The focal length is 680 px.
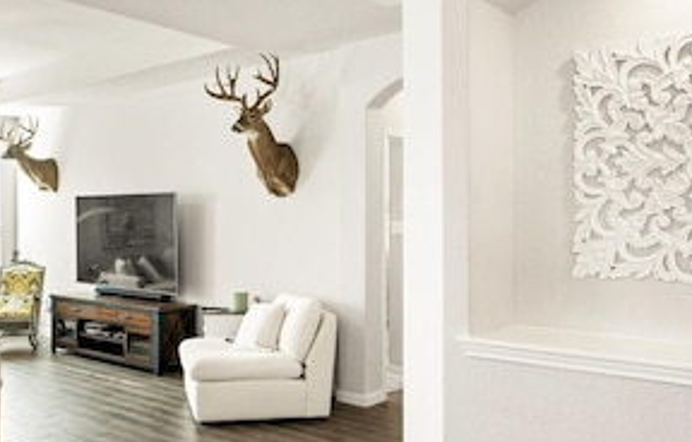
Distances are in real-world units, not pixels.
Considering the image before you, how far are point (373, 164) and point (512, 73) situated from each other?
7.64 feet

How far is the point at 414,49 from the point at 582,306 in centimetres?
131

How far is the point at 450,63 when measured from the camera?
9.57ft

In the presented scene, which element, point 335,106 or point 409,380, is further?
point 335,106

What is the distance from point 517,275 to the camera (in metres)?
3.14

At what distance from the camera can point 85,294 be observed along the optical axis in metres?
7.12

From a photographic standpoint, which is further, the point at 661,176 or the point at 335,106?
the point at 335,106

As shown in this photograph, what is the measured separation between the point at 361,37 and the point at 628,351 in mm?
3152

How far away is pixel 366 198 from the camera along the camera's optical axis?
531cm

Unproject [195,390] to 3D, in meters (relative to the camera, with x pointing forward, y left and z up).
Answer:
(4.57, 1.05, -1.17)

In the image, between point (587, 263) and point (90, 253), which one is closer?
point (587, 263)

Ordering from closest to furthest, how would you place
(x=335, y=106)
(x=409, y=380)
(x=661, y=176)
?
1. (x=661, y=176)
2. (x=409, y=380)
3. (x=335, y=106)

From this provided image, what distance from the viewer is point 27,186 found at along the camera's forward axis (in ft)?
26.3

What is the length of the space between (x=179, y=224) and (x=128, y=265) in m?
0.71

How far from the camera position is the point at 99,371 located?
236 inches

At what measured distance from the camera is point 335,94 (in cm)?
552

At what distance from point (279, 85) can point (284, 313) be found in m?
2.00

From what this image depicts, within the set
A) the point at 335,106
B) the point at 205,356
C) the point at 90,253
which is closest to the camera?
the point at 205,356

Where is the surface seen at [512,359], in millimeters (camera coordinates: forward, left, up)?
(2767, -587, -517)

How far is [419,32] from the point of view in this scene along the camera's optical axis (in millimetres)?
3178

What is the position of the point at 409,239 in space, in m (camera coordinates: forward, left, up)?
(3.37, -0.27, -0.08)

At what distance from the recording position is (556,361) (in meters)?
2.69

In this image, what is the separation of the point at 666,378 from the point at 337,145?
3.35m
